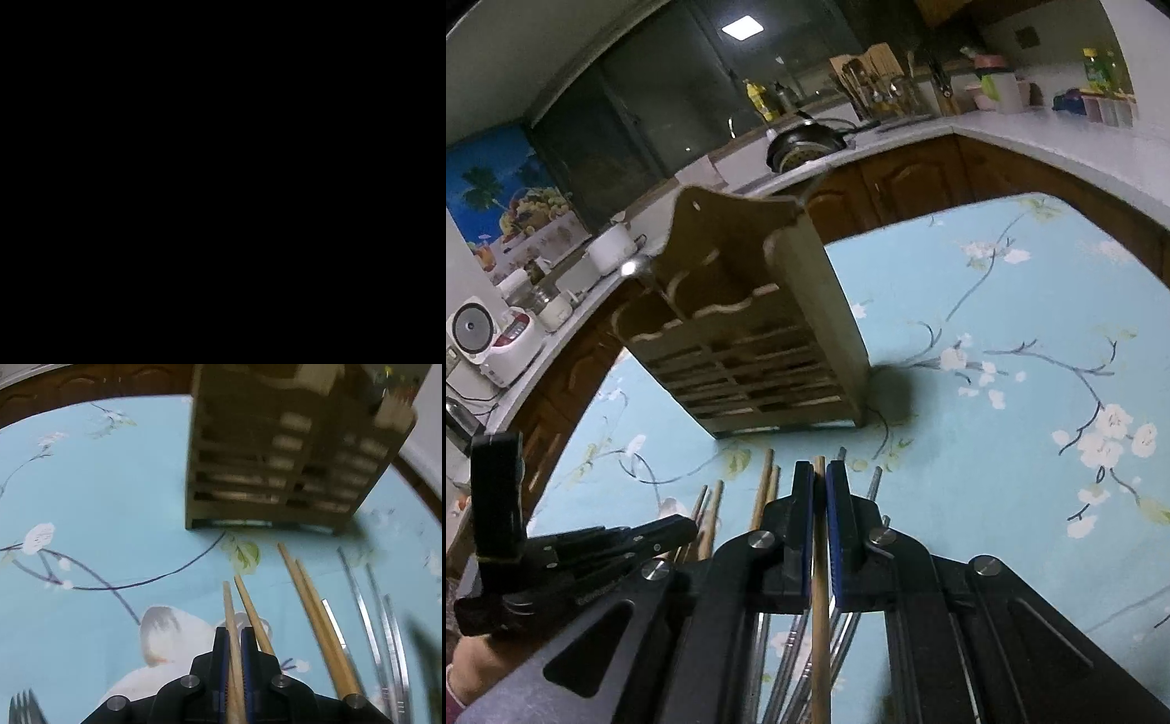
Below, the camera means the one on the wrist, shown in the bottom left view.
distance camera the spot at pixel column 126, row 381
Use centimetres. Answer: 74.3 cm
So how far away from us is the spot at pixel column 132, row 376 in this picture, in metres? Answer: 0.734 m
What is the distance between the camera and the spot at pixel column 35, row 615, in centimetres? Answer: 12.6 cm
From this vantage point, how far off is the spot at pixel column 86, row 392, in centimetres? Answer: 73.4 cm
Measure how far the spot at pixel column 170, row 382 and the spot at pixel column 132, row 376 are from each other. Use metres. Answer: 0.147 m
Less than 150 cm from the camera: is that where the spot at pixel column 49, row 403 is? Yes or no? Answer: yes
